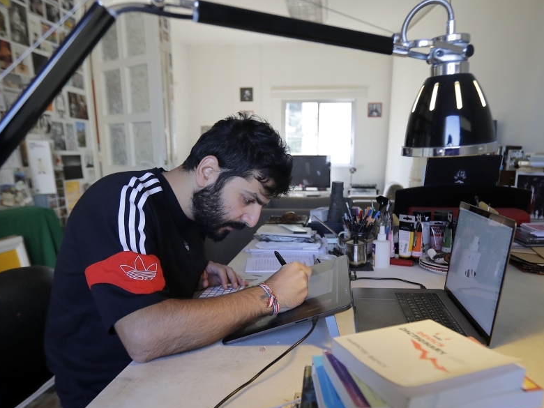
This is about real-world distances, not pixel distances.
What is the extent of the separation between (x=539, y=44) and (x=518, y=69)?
0.23 m

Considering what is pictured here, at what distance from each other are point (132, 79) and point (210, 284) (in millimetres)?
1925

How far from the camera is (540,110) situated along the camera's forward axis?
235 cm

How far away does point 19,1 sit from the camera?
1.65 metres

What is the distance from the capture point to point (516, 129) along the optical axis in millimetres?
2592

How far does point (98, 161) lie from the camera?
2343 millimetres

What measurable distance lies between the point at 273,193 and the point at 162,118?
5.70ft

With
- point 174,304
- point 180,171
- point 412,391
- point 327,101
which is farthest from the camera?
point 327,101

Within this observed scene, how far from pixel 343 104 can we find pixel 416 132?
5.02 metres

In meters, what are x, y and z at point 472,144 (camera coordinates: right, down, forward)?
(0.45, -0.14, 0.77)

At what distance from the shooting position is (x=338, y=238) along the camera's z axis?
1.36m

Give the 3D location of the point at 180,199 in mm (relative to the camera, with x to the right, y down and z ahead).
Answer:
(-283, -14, 1025)

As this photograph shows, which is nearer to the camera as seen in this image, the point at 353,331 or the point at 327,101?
the point at 353,331

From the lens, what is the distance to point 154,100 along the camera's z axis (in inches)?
94.6

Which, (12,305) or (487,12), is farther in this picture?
(487,12)

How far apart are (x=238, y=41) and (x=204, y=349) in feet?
17.5

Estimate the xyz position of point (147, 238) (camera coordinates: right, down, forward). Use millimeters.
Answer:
(-298, 81, 788)

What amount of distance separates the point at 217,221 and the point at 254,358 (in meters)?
0.45

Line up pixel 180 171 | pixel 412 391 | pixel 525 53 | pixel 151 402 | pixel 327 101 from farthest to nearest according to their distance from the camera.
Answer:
pixel 327 101
pixel 525 53
pixel 180 171
pixel 151 402
pixel 412 391

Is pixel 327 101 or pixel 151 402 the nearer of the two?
pixel 151 402

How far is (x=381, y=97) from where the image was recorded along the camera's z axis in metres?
5.41

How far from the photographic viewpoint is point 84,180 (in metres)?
2.18

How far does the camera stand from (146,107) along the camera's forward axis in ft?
8.10
